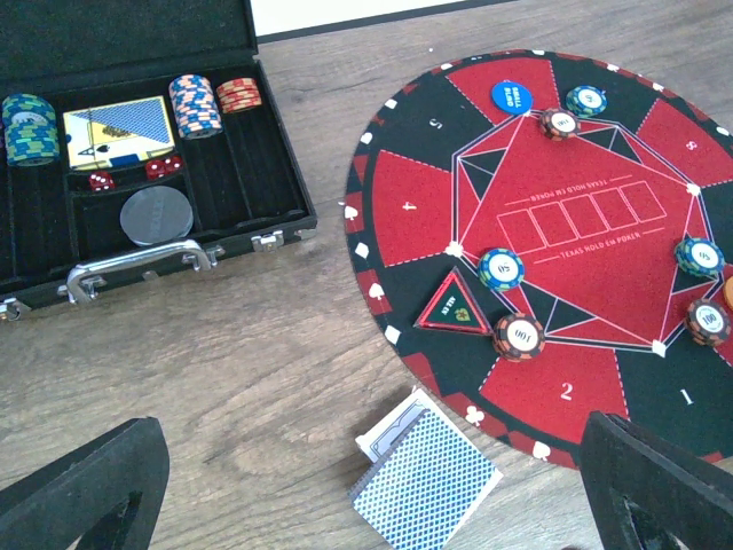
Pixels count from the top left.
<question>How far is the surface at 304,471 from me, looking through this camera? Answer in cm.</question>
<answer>roughly 33.8 cm</answer>
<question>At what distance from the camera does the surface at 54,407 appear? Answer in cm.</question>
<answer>roughly 33.9 cm</answer>
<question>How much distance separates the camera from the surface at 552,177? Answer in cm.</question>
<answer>roughly 47.6 cm</answer>
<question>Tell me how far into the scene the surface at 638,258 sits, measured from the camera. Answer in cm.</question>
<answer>roughly 44.5 cm</answer>
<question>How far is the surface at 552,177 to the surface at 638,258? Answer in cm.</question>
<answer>roughly 11.9 cm</answer>
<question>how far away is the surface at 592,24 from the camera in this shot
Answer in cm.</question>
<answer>roughly 59.3 cm</answer>
